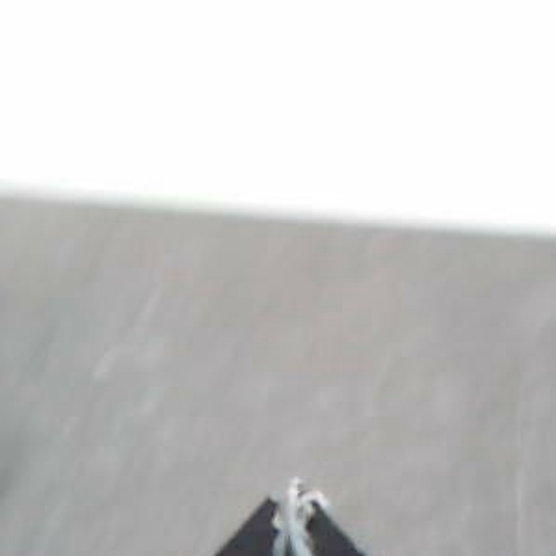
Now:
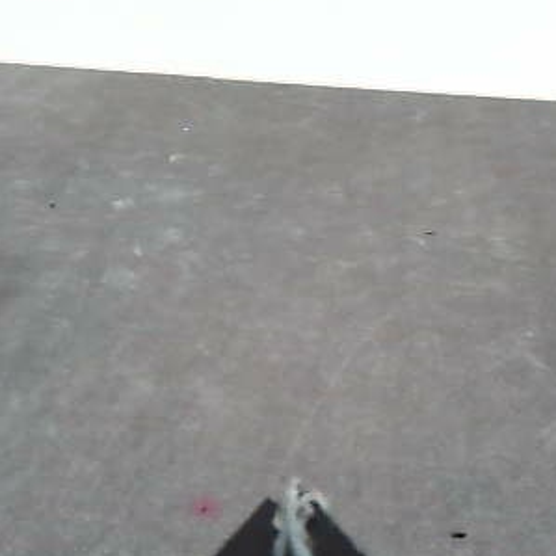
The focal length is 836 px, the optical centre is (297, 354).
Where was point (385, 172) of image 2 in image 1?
[341, 319]
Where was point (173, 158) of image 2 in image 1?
[146, 309]
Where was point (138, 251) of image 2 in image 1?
[118, 426]
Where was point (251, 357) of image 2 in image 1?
hidden
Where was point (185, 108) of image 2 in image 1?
[154, 245]
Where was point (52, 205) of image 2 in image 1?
[37, 372]
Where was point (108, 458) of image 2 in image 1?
out of view
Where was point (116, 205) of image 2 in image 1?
[95, 370]
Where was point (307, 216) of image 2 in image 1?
[271, 377]
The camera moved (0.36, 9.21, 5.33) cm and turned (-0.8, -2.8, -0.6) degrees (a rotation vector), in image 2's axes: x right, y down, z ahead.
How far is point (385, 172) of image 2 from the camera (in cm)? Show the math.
Match in image 1: (341, 319)
Lens distortion: small
Without the rotation = (341, 319) rotated by (0.8, 2.8, 0.6) degrees = (383, 308)
Disparity in y = 308 - 172 = 136 px
Pixels from centre = 308 - 354 = -46 px
Depth = (focal length * move down - pixels from centre * move ahead) / disparity = (836 * 9.21 - (-46) * 5.33) / 136 = (7699.56 - (-245.18)) / 136 = 7944.74 / 136 = 58.4 cm
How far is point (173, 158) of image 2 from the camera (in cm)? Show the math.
Match in image 1: (146, 309)
Lens distortion: small
Without the rotation = (146, 309) rotated by (0.8, 2.8, 0.6) degrees = (188, 296)
Disparity in y = 296 - 158 = 138 px
Pixels from centre = 296 - 354 = -58 px
Depth = (focal length * move down - pixels from centre * move ahead) / disparity = (836 * 9.21 - (-58) * 5.33) / 138 = (7699.56 - (-309.14)) / 138 = 8008.7 / 138 = 58.0 cm
